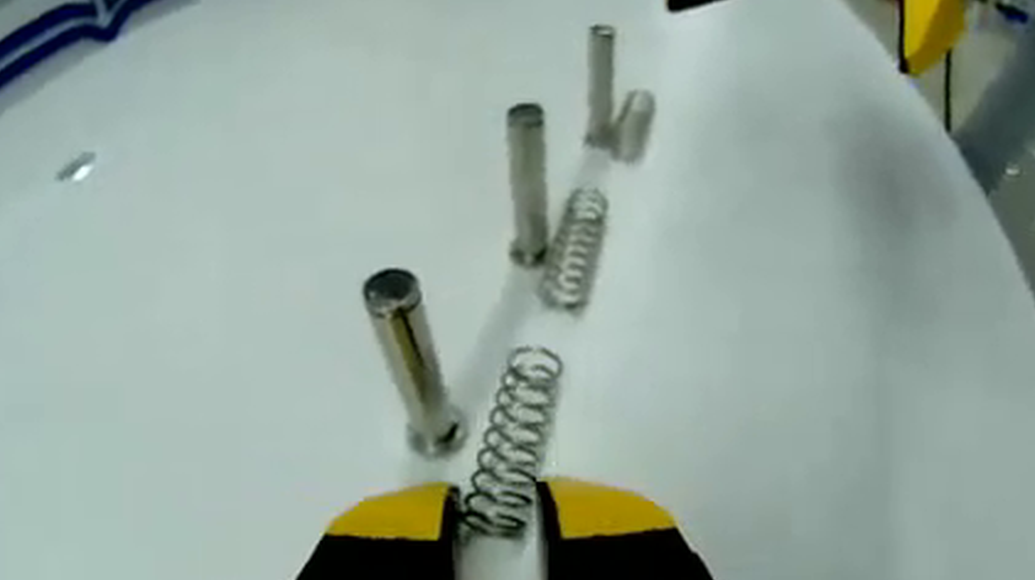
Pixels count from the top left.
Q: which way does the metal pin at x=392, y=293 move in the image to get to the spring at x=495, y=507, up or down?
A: down
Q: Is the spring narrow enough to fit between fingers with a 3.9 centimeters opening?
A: Yes
